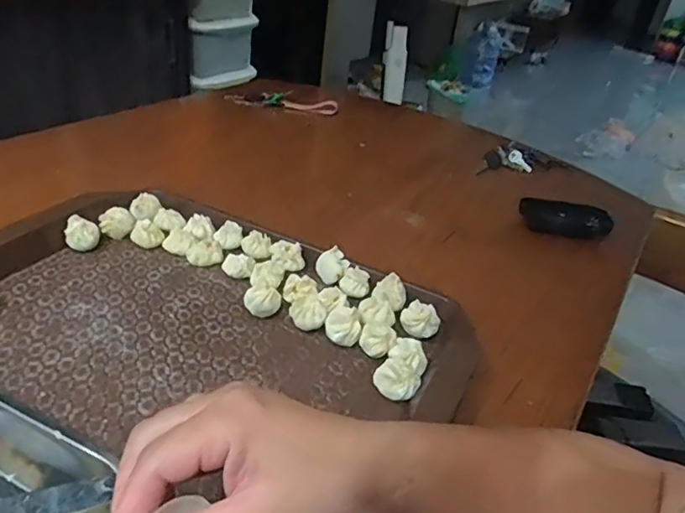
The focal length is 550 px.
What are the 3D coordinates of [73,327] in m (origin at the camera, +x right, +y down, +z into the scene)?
(-0.213, 0.056, 0.439)

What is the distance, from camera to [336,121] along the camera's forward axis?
1.006 m

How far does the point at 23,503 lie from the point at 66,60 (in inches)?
56.89

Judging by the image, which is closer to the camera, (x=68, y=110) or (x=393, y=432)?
(x=393, y=432)

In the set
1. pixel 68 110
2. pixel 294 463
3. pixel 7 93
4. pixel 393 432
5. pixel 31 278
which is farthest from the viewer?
pixel 68 110

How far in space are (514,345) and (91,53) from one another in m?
1.459

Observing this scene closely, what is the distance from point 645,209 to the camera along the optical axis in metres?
1.004

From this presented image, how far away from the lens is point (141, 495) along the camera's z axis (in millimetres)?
230

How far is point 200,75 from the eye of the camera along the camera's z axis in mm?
1910

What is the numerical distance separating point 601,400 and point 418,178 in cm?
49.5

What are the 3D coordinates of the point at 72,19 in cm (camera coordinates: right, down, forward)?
(-71.2, -62.5, 146.2)

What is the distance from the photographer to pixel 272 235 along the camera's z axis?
0.569m

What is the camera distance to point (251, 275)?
0.513 m

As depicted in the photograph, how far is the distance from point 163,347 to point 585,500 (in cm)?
30.8

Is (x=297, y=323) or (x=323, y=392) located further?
(x=297, y=323)

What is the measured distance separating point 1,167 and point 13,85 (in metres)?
0.882

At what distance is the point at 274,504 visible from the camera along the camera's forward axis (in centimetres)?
22.7

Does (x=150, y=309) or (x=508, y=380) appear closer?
(x=150, y=309)

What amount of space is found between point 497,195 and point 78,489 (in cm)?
65.7

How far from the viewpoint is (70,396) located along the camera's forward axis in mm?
382

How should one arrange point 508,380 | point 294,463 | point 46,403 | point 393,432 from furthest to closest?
point 508,380, point 46,403, point 393,432, point 294,463

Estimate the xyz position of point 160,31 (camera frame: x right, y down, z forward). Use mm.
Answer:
(-576, -715, 1758)

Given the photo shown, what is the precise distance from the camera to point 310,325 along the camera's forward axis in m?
0.464
